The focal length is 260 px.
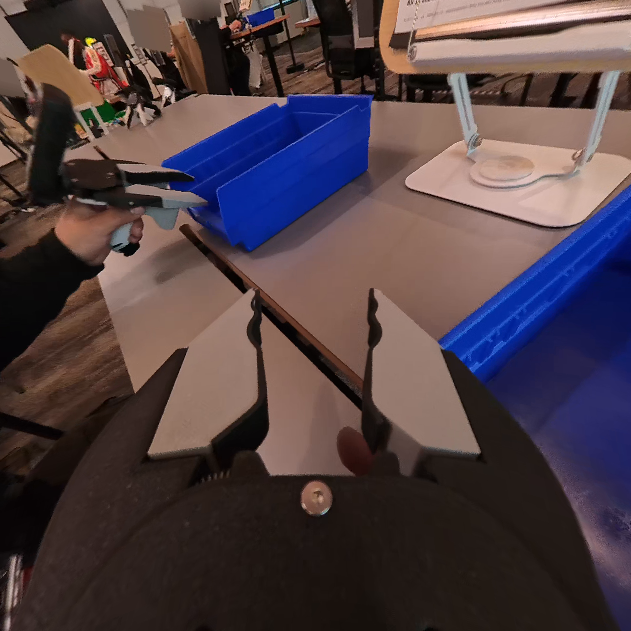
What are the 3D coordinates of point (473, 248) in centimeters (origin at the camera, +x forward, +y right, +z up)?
(29.8, 17.8, 7.5)

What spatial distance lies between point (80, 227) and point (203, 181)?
20.3 centimetres

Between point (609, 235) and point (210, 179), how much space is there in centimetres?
51.6

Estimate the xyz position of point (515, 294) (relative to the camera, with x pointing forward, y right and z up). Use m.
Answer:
(0.135, 0.102, 0.011)

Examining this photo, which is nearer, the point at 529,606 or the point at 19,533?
the point at 529,606

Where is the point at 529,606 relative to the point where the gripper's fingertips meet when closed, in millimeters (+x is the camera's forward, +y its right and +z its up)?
(-115, 31, -56)

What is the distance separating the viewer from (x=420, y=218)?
354 millimetres

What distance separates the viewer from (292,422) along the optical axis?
0.738 feet

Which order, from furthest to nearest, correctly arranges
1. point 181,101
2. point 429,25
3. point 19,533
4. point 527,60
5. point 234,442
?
point 181,101
point 19,533
point 429,25
point 527,60
point 234,442

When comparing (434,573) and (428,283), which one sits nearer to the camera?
(434,573)

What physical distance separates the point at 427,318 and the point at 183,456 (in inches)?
9.54

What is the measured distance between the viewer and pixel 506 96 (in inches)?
89.36

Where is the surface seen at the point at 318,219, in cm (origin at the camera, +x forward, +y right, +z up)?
(40.9, 0.5, 14.8)

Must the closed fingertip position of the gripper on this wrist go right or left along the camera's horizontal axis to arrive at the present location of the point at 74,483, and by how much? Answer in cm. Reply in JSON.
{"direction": "left", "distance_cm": 5.0}

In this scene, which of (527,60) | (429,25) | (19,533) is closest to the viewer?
(527,60)

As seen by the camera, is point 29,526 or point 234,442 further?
point 29,526

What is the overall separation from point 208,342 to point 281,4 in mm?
6983

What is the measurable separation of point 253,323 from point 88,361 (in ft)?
6.043

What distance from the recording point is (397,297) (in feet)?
0.922

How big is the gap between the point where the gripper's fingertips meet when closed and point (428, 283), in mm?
179

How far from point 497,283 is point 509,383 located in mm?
108

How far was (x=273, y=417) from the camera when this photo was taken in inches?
9.12

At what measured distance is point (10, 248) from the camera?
2774mm

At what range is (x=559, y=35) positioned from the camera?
204 millimetres

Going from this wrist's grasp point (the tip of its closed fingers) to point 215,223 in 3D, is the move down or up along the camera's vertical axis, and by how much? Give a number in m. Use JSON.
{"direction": "up", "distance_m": 0.116}

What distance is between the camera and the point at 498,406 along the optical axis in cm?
7.2

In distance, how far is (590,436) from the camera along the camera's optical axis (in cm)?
17.2
